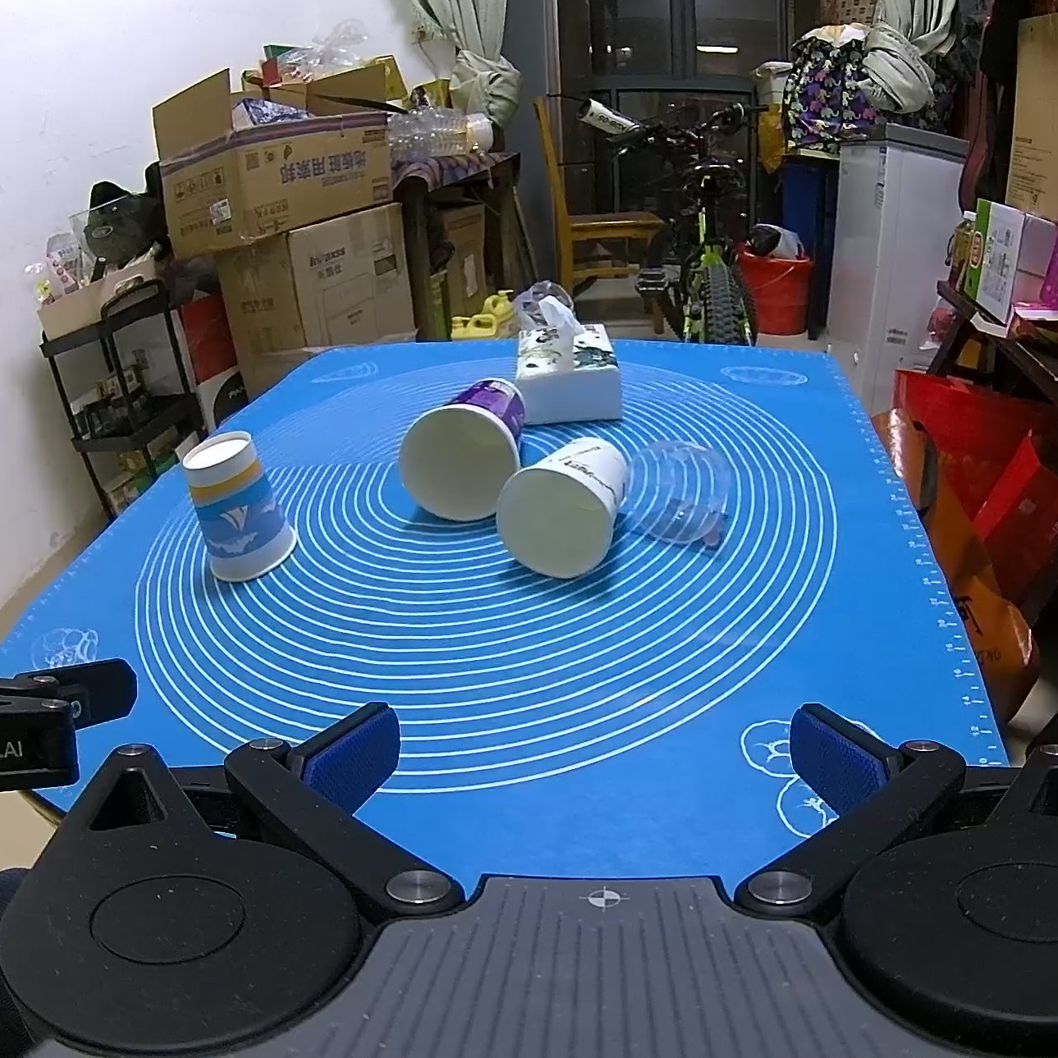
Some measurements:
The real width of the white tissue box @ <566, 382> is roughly 8.8 cm.
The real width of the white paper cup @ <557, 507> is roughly 6.5 cm.
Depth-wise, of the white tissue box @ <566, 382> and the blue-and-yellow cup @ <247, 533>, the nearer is the blue-and-yellow cup.
